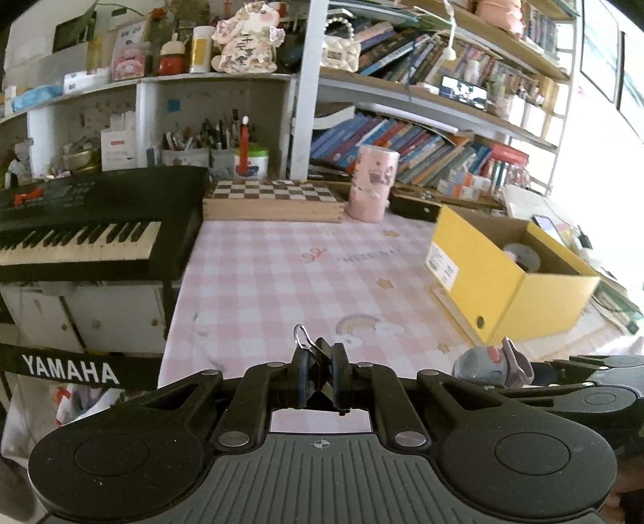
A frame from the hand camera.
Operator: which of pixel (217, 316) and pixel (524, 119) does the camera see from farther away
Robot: Pixel (524, 119) is more distant.
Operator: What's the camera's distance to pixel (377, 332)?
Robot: The camera is 35.7 cm from pixel (377, 332).
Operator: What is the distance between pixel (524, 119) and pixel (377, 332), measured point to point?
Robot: Roughly 88.2 cm in a straight line.
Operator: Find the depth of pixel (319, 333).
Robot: About 34.4 cm.
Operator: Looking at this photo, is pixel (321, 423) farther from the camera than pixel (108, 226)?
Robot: No
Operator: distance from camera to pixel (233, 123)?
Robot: I'd say 75.5 cm.
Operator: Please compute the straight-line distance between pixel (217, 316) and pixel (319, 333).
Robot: That's roughly 12.3 cm.
